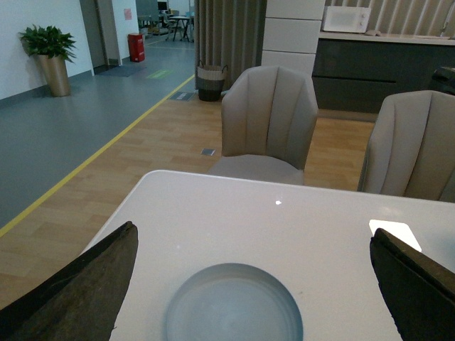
> Is the plate near (231, 301) at a distance of less than 90 cm from the tips of the gripper fingers? Return a boolean.
True
